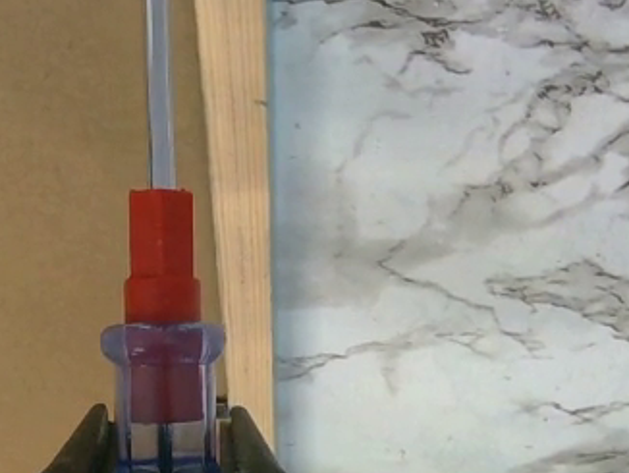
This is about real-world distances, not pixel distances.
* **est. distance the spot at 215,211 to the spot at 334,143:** 3.6 cm.
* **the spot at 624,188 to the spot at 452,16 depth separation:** 2.8 cm.
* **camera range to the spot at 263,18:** 17.5 cm.
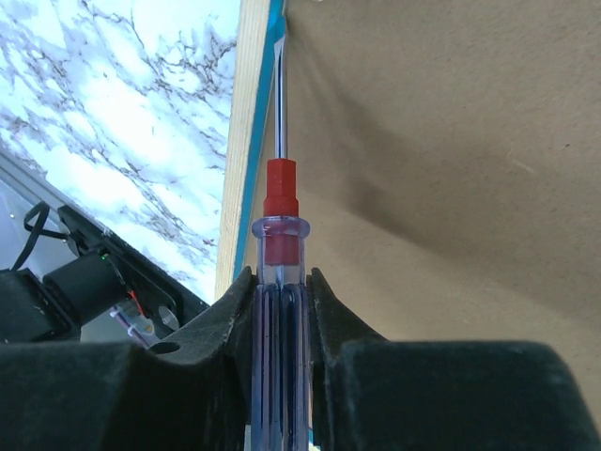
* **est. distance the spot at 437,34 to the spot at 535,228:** 7.7 cm.
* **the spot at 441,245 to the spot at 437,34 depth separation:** 3.6 cm.
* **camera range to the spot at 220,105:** 20.8 cm.
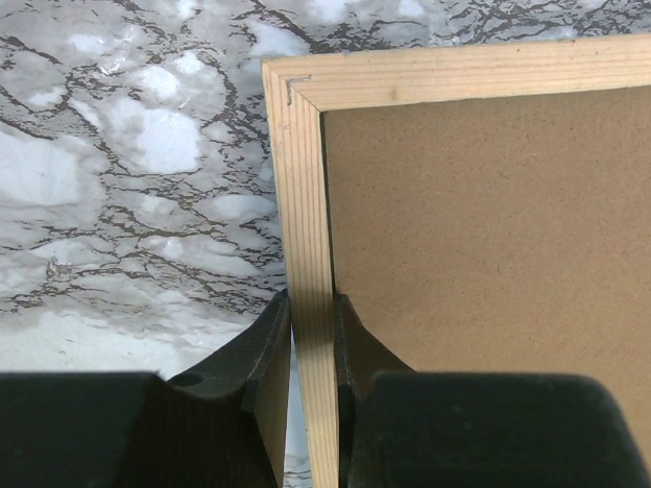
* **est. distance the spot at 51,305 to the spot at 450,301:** 15.1 cm.
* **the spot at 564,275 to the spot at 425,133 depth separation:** 2.4 cm.
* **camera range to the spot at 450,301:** 15.8 cm.
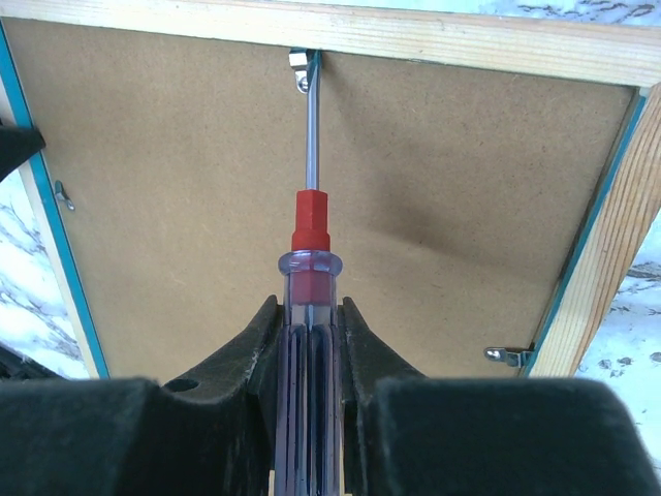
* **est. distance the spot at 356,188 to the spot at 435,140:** 4.1 cm.
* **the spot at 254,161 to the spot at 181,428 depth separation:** 15.6 cm.
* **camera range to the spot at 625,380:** 17.1 cm.
